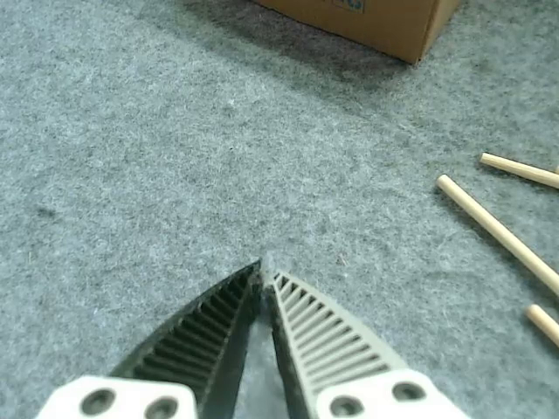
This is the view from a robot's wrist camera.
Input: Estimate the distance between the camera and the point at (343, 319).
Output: 4.1 inches.
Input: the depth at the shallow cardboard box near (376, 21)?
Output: 7.8 inches.
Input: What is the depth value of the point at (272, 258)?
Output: 6.8 inches.
